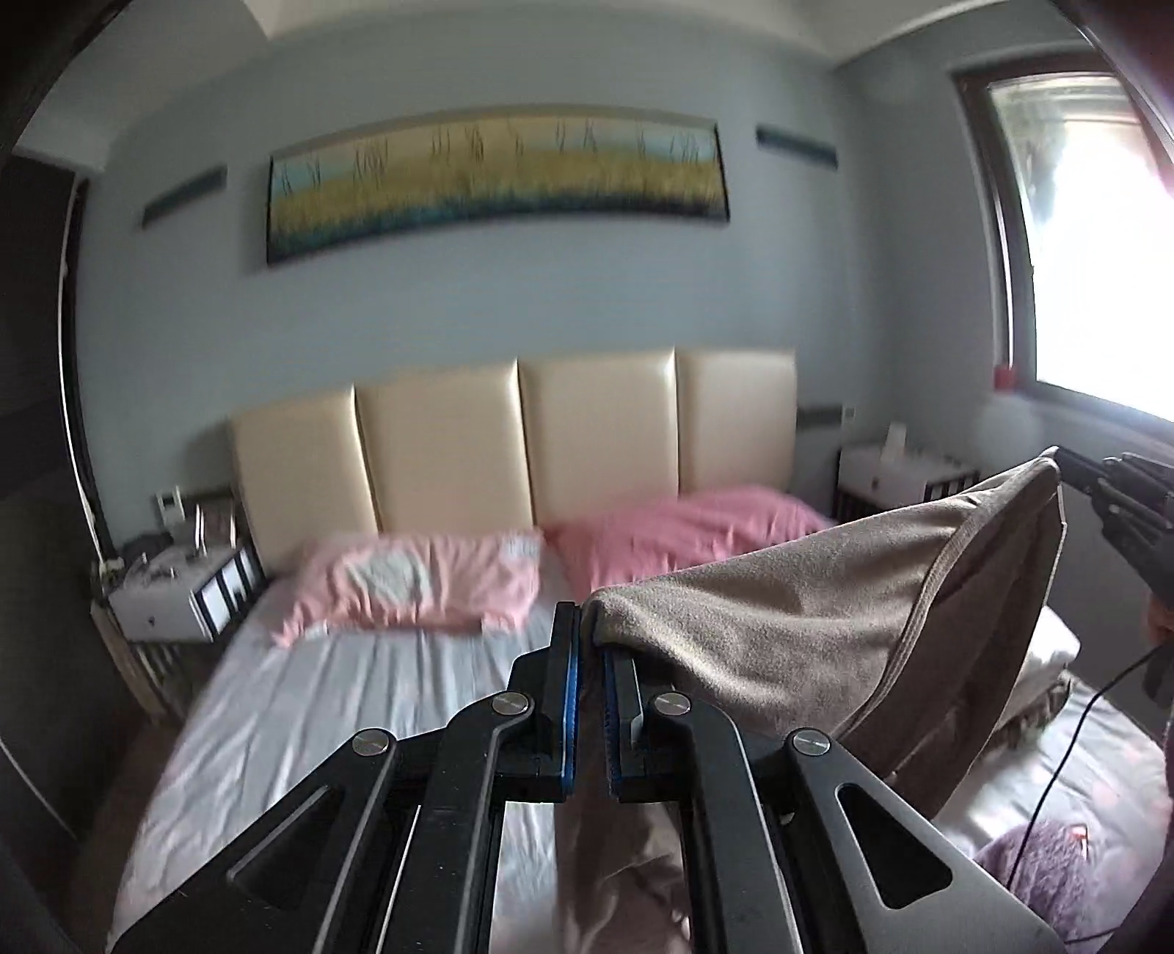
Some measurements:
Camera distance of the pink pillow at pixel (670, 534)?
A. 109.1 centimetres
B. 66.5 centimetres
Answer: A
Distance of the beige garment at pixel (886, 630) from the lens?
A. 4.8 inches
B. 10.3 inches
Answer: A
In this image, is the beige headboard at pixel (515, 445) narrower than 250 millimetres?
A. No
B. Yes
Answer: A
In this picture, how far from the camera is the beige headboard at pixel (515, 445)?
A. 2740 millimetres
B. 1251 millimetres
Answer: B
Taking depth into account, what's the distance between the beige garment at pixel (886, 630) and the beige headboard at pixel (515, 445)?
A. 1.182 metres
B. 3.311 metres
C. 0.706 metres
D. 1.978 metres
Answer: A
